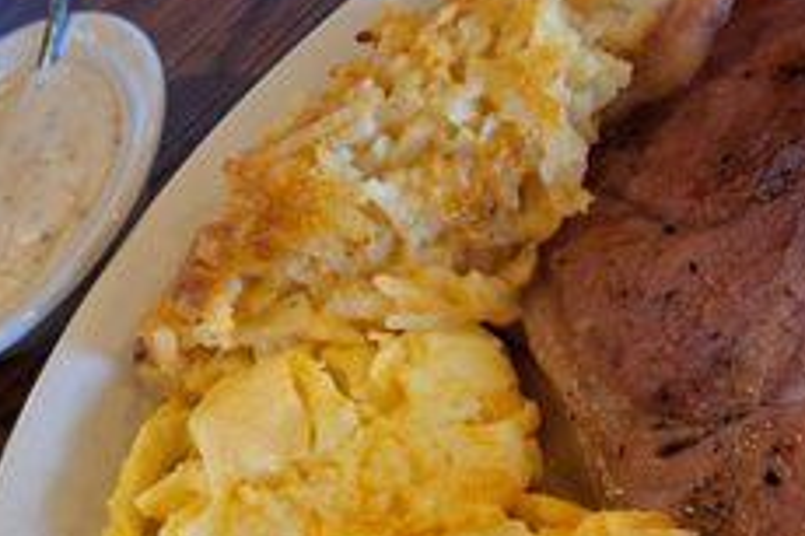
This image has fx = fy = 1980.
[request] Width of the shredded potato at (x=400, y=183) greater than 3 cm?
[reply] yes
[request] Camera-to-shredded potato at (x=400, y=183) range?
[reply] Roughly 41.8 cm.
[request] If you measured the shredded potato at (x=400, y=183) with a tape, what would you get along its longest side?
[reply] It's about 11.8 cm long.
